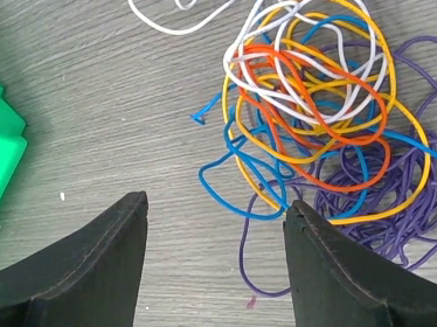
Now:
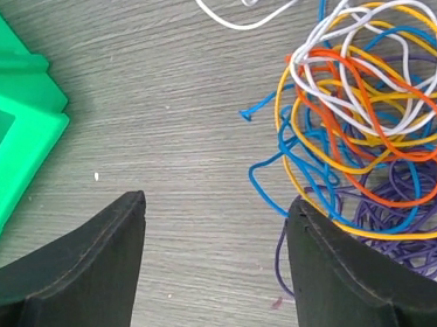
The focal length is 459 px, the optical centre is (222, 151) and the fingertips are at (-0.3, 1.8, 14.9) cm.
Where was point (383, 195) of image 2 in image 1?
[338, 182]
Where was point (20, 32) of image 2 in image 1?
out of view
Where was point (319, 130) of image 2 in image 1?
[265, 126]
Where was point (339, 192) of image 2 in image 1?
[294, 184]
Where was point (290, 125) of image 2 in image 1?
[235, 124]
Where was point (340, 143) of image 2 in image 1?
[286, 135]
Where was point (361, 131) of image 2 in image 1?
[305, 121]
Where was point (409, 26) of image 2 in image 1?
[342, 14]
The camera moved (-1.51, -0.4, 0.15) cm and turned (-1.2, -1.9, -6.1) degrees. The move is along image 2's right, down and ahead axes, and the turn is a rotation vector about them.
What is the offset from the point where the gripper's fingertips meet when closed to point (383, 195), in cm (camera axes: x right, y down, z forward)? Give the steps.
In image 1: (338, 182)
Lens distortion: small
Corrected for the turn = (338, 182) rotated by (1.2, 1.9, 6.1) degrees = (351, 186)
Shift in x = 351 − 383 = -32 px
Pixels from centre = 351 − 222 = 129 px
Depth = (focal length × move right − pixels from centre × move ahead) / shift = (459 × (-1.51) − 129 × 0.15) / (-32) = (-693.09 − 19.35) / (-32) = -712.44 / (-32) = 22.3 cm
Right of the camera = (x − centre x) × depth / focal length = (383 − 222) × 22.3 / 459 = 7.8 cm
Down from the camera = (y − centre y) × depth / focal length = (195 − 151) × 22.3 / 459 = 2.1 cm
From the fingertips = (right, down, depth) − fingertips = (7.8, 2.1, 22.3) − (-0.3, 1.8, 14.9) = (8.1, 0.3, 7.4) cm
Would the fingertips close on that exact spot? no
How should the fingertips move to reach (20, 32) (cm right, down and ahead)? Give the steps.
In image 1: out of view, so can't triangulate
Depth ≈ 33.5 cm
Right of the camera ≈ -14.9 cm
Down from the camera ≈ -8.8 cm
From the fingertips = (right, down, depth) − fingertips = (-14.9, -8.8, 33.5) − (-0.3, 1.8, 14.9) = (-14.6, -10.6, 18.6) cm
Would the fingertips close on that exact spot? no
